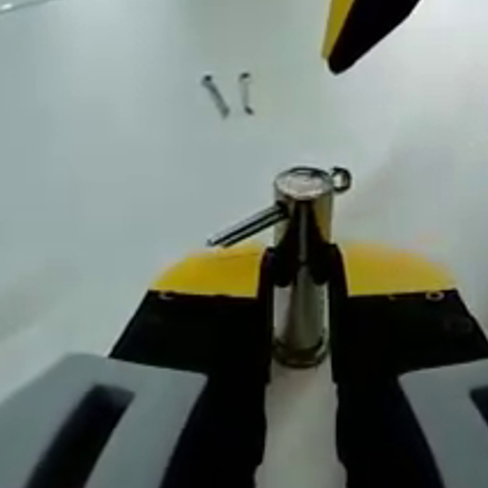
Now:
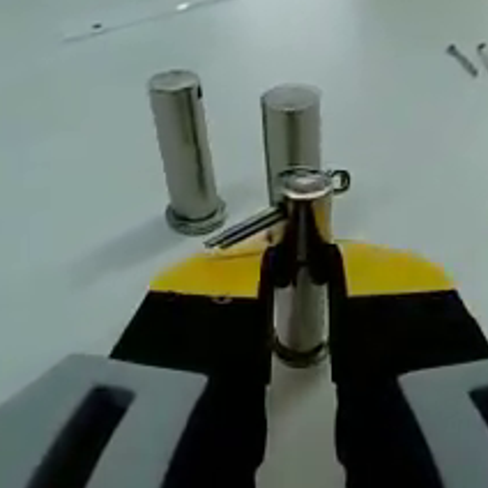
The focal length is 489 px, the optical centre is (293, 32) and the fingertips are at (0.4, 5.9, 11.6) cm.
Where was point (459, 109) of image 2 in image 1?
[202, 153]
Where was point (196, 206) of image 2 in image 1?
out of view
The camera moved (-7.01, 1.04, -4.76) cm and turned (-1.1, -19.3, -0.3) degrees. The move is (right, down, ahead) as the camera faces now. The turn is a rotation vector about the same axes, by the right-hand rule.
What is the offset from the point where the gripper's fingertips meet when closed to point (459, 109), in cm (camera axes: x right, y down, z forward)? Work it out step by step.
Same point in image 1: (202, 153)
Lens distortion: too large to triangulate
Depth ≈ 27.6 cm
Right of the camera ≈ 9.8 cm
Down from the camera ≈ 4.6 cm
Offset = (right, down, depth) - fingertips = (9.8, 4.6, 27.6) - (0.4, 5.9, 11.6) = (9.4, -1.3, 16.0) cm
Between the fingers? no
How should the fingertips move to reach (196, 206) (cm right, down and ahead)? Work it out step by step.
Same point in image 1: out of view, so can't triangulate
Depth ≈ 18.3 cm
Right of the camera ≈ -3.9 cm
Down from the camera ≈ 6.9 cm
Offset = (right, down, depth) - fingertips = (-3.9, 6.9, 18.3) - (0.4, 5.9, 11.6) = (-4.3, 1.0, 6.7) cm
Between the fingers? no
